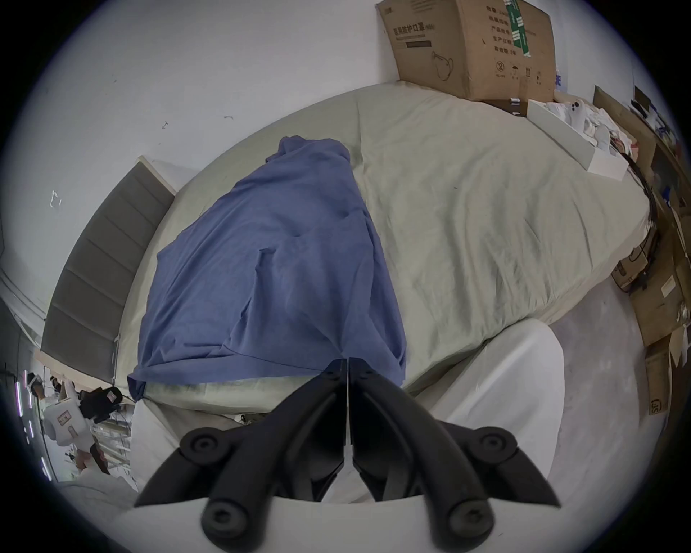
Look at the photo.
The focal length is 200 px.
depth at the point at column 189, row 378 (centimetres) = 20.1
the point at column 455, row 193 distance from the point at column 454, row 298 (centimetres) = 15.7
dist the point at column 189, row 378 to the point at column 402, row 126 (centimetres) = 62.0
the point at column 198, row 205 range from camera (centimetres) = 54.9
the point at column 402, row 126 depth (from camera) (centimetres) = 38.0
sensor-to-point at column 455, row 193 distance (centimetres) = 24.4
depth of the point at column 454, row 298 (centimetres) = 18.4
the point at column 466, row 289 distance from lens (centimetres) = 18.4
